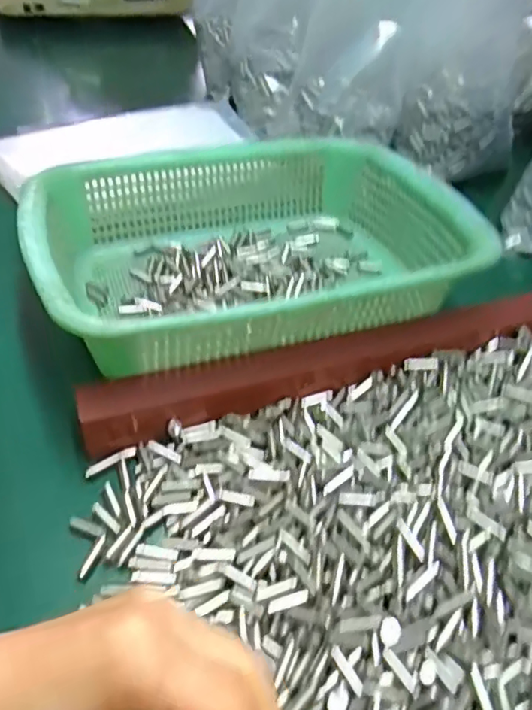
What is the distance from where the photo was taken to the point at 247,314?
0.31 m

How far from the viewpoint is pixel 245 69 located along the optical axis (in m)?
0.64

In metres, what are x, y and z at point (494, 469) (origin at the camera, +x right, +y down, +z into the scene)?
(0.128, 0.064, 0.318)

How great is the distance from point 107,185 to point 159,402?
0.22 meters

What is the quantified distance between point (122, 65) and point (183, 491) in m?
0.89

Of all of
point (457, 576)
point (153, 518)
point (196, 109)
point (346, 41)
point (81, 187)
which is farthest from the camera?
point (196, 109)

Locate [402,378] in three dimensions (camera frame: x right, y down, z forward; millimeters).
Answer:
(88, 15, 368)

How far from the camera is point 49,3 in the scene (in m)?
0.89

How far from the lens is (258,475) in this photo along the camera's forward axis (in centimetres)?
31.0

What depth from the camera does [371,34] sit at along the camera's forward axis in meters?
0.53

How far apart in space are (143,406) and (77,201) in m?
0.21

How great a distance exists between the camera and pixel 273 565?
282mm

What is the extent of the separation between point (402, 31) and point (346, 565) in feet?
1.63

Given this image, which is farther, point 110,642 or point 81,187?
point 81,187

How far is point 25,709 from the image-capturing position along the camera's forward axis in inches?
6.51

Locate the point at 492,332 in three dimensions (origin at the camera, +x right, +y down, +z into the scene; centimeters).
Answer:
(15.6, -1.5, 39.3)

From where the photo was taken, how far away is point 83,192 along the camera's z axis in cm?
44.5

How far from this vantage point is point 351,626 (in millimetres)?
258

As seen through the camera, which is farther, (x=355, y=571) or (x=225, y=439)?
(x=225, y=439)

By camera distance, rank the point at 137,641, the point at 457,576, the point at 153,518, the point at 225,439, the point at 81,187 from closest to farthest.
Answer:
the point at 137,641, the point at 457,576, the point at 153,518, the point at 225,439, the point at 81,187

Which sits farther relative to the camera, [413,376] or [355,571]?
[413,376]

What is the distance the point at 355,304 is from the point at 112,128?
389 millimetres

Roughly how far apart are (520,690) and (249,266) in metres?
0.34
